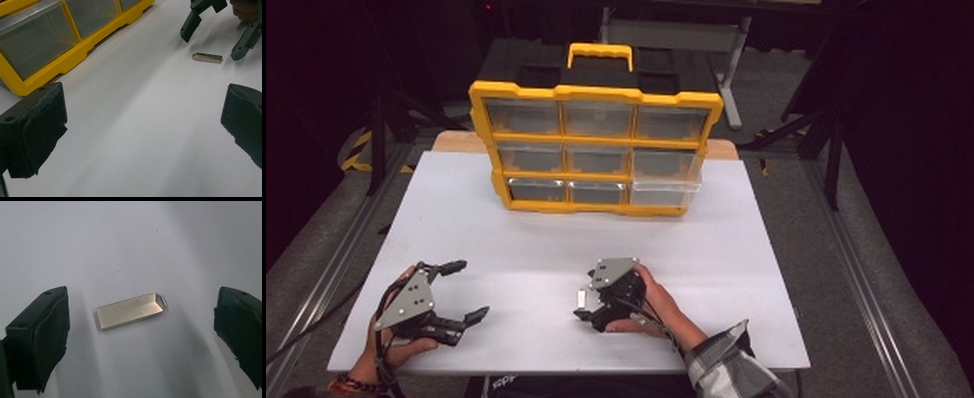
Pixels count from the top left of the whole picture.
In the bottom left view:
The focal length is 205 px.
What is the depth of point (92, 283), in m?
0.123
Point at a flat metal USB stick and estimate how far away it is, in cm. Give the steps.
Position in the image: (131, 310)
Endpoints: (98, 319), (165, 301)
Apparent size = sqrt((165 - 98)**2 + (319 - 301)**2) = 69 px
Physical size ~ 4.0 cm
Distance = focal length * physical size / apparent size = 205 * 4.0 / 69 = 11.9 cm
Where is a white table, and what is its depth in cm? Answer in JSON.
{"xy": [67, 228], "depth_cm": 14.2}
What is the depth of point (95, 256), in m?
0.132
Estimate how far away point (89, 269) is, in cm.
12.7
